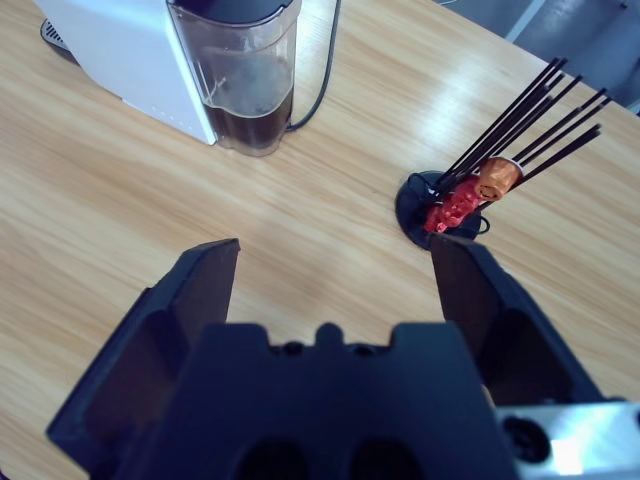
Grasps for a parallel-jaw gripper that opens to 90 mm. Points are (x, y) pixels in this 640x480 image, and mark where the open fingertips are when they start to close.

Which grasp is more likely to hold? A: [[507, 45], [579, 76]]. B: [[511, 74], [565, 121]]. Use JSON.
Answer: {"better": "B", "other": "misses"}

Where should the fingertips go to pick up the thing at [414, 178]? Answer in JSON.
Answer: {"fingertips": [[509, 97], [566, 168]]}

